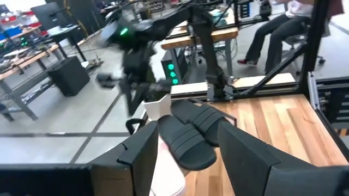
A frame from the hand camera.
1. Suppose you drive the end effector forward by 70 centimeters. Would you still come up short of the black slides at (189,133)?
nope
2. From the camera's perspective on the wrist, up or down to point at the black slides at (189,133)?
down
